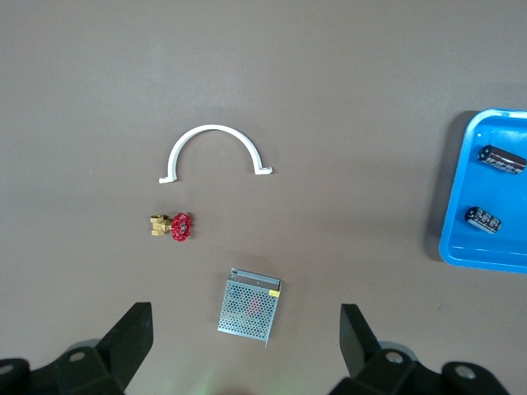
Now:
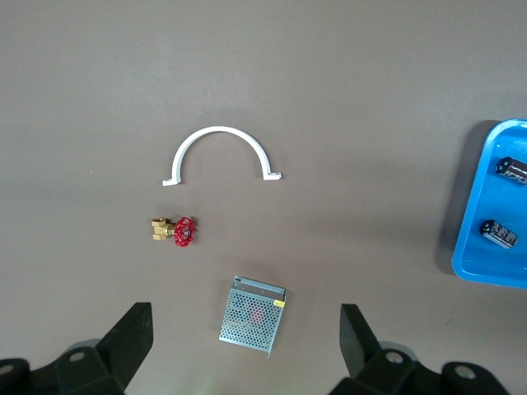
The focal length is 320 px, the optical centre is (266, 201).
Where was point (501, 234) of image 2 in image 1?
[485, 219]
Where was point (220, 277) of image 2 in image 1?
[217, 270]
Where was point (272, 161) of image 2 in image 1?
[263, 157]
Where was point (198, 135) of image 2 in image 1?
[192, 134]
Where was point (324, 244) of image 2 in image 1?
[316, 235]
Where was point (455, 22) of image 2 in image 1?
[433, 18]
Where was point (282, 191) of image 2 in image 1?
[273, 185]
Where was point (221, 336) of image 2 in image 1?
[219, 327]
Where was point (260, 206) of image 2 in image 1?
[253, 200]
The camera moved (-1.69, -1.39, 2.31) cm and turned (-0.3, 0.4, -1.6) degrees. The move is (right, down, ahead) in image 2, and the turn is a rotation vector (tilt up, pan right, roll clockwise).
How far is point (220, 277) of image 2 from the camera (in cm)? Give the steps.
Same point in image 1: (217, 270)
Lens distortion: small
Corrected for the turn = (217, 270) rotated by (0.3, -0.4, 1.6) degrees = (213, 267)
Disparity in y = 267 - 277 = -10 px
Pixels from centre = 267 - 201 = 66 px
Depth = (focal length · move down - pixels from centre · move ahead) / disparity = (320 · (-1.39) - 66 · 2.31) / (-10) = (-444.8 - 152.46) / (-10) = -597.26 / (-10) = 59.7 cm
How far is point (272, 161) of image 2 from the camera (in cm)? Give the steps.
Same point in image 1: (263, 157)
Lens distortion: small
Corrected for the turn = (263, 157) rotated by (0.3, -0.4, 1.6) degrees = (262, 155)
Disparity in x = 262 - 272 = -10 px
Pixels from centre = 262 - 266 = -4 px
Depth = (focal length · move right - pixels from centre · move ahead) / disparity = (320 · (-1.69) - (-4) · 2.31) / (-10) = (-540.8 - (-9.24)) / (-10) = -531.56 / (-10) = 53.2 cm
